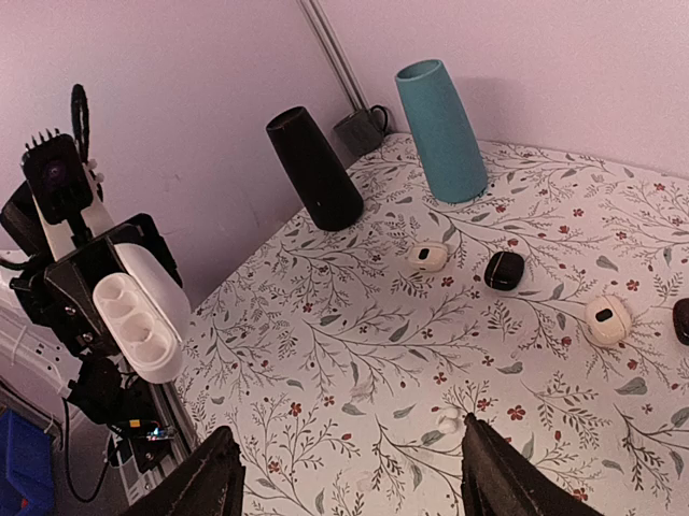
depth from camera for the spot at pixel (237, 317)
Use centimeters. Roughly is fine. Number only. 60
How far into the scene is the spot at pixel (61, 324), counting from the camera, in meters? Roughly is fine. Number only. 0.19
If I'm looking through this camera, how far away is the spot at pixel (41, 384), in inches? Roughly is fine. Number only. 21
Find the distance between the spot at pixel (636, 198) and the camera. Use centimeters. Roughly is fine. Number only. 40
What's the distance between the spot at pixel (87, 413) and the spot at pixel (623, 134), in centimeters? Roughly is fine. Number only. 89
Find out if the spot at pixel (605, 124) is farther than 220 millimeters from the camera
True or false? true
